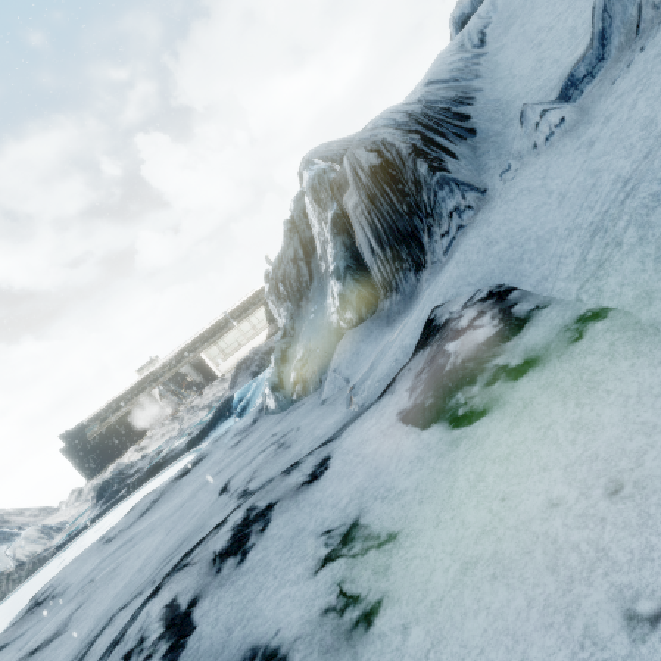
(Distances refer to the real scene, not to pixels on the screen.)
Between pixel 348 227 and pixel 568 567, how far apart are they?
26.4 feet

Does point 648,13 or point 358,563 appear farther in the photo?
point 648,13

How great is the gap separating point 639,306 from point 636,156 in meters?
1.78

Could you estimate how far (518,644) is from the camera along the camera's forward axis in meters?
1.72

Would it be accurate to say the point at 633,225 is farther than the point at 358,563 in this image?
Yes

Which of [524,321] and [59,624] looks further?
[59,624]

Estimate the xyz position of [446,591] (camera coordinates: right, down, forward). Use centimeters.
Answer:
(57, 128, 219)

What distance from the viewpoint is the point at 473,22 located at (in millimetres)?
11502

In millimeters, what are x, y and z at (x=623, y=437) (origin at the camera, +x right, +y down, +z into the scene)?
(1469, 539, 2204)

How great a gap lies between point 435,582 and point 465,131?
7.43 meters

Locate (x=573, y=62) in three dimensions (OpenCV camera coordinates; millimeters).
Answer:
(3314, -3616, 6331)

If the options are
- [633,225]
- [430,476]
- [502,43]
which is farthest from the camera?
[502,43]

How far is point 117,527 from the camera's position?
41.7 ft

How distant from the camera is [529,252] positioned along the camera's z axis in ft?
15.5

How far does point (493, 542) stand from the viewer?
2.25 meters

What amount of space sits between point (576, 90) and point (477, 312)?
3.67 m

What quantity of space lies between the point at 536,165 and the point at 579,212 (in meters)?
1.78

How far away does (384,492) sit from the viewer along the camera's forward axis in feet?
10.9

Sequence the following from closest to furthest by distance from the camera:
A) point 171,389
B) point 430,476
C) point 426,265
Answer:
point 430,476 < point 426,265 < point 171,389

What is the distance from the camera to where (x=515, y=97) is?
7709 mm

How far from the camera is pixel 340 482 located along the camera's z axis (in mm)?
3956

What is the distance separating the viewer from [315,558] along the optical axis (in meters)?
3.07

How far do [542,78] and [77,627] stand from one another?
11012 millimetres
